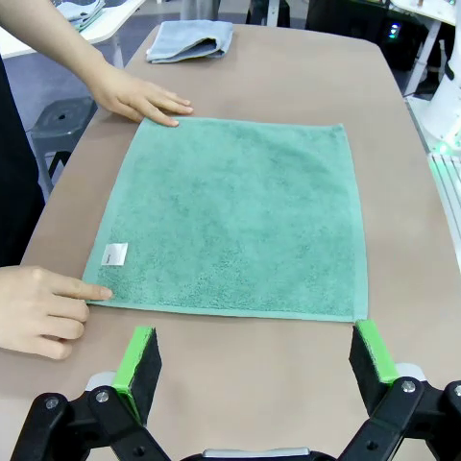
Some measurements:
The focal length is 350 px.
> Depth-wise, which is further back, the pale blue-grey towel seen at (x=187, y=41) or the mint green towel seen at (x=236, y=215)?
the pale blue-grey towel
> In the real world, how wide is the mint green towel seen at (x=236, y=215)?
about 35.0 centimetres
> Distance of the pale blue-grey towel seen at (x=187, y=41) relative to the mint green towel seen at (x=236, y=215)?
about 49.3 centimetres
